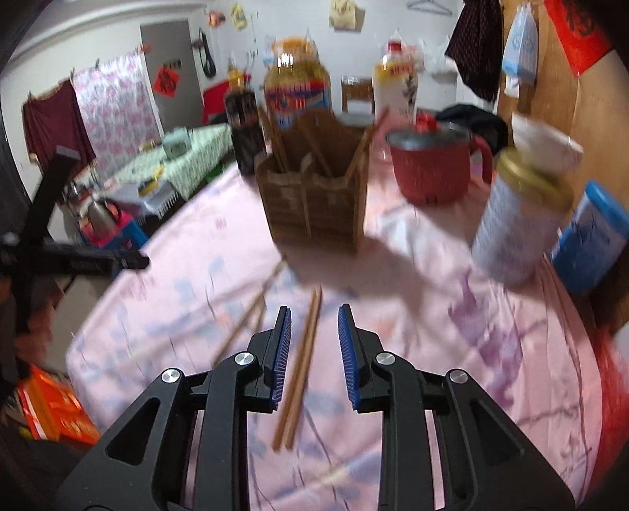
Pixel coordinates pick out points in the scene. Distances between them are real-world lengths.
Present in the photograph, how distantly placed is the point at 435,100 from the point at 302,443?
2.622 meters

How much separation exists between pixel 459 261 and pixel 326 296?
0.214 m

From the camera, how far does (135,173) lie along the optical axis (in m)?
1.501

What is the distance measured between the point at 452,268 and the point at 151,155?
7.661 feet

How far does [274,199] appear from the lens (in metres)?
0.332

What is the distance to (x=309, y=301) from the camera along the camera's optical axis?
1.002 feet

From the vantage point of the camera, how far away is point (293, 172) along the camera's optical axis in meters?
0.338

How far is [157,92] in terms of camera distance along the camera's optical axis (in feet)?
5.888

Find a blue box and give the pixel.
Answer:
[590,240]

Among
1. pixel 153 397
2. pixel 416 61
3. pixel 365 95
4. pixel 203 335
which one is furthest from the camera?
pixel 365 95

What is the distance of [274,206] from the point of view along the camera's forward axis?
34.0cm

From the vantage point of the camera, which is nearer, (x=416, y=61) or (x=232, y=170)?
(x=232, y=170)

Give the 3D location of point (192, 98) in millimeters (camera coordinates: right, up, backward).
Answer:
(-1546, 1919, -2292)

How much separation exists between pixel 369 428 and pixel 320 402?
5.8cm

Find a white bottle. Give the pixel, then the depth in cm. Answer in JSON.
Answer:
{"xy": [395, 87], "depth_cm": 40.3}

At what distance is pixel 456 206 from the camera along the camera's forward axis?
1.319ft

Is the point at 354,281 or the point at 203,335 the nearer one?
the point at 203,335

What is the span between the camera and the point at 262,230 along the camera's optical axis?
16.34 inches

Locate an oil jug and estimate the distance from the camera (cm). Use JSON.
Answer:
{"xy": [297, 90], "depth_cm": 46.2}

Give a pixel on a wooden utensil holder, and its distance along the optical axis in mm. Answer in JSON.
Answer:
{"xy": [315, 201], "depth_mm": 310}

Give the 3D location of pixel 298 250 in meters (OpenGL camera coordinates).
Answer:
(-0.026, 0.002, -0.373)
